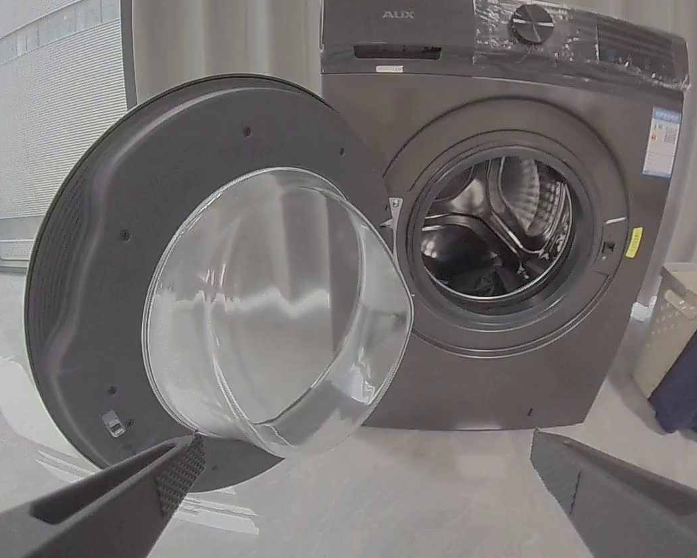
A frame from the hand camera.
(1) closer to camera: the door near column 214, row 286 or the spot at pixel column 494, row 448?
Solution: The nearer one is the door near column 214, row 286.
(2) closer to camera: the spot at pixel column 382, row 549 or the spot at pixel column 174, row 341?
Solution: The nearer one is the spot at pixel column 174, row 341.
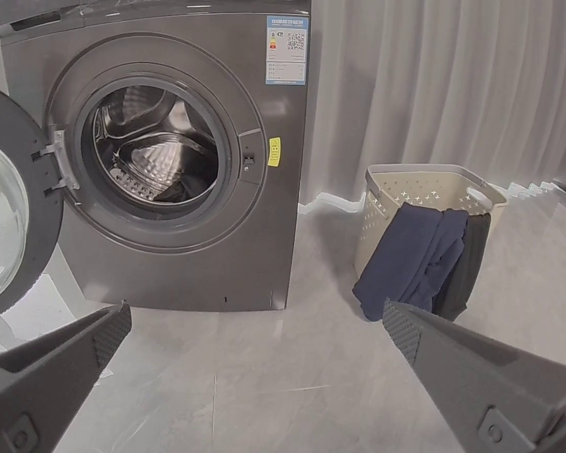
(3) closer to camera: the navy garment near column 410, row 260 or the spot at pixel column 29, row 135?
Solution: The nearer one is the spot at pixel column 29, row 135.
(4) closer to camera: the spot at pixel column 129, row 244 or the spot at pixel column 376, row 228?
Solution: The nearer one is the spot at pixel column 129, row 244.
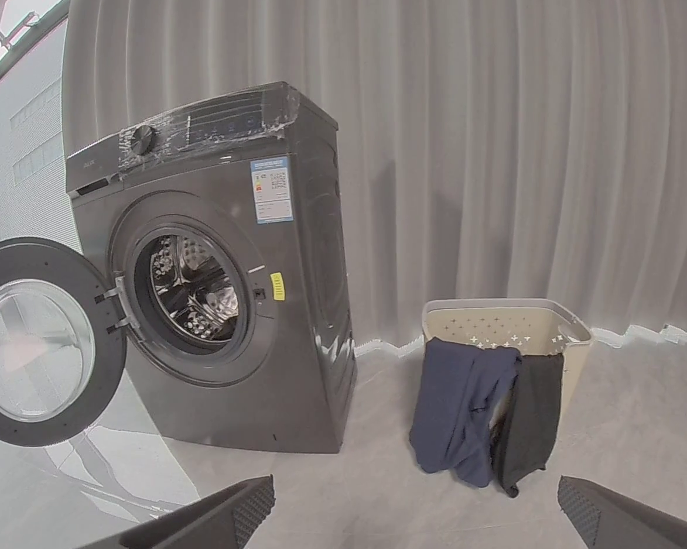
(5) closer to camera: the basket near column 506, row 328 or the spot at pixel column 574, row 210?
Solution: The nearer one is the basket near column 506, row 328.
(6) closer to camera: the spot at pixel column 438, row 350 or the spot at pixel column 659, row 381?
Solution: The nearer one is the spot at pixel column 438, row 350.
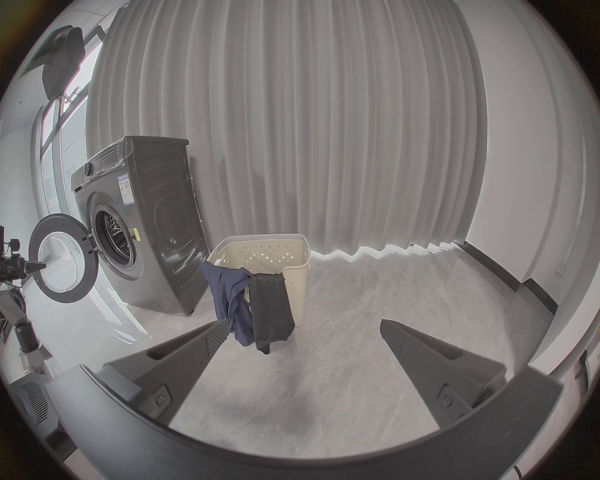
(7) closer to camera: the spot at pixel column 184, row 181 or the navy-blue garment near column 227, row 294?
Solution: The nearer one is the navy-blue garment near column 227, row 294.
(8) closer to camera: the laundry basket near column 275, row 256 or the black garment near column 269, row 307?
Solution: The nearer one is the black garment.
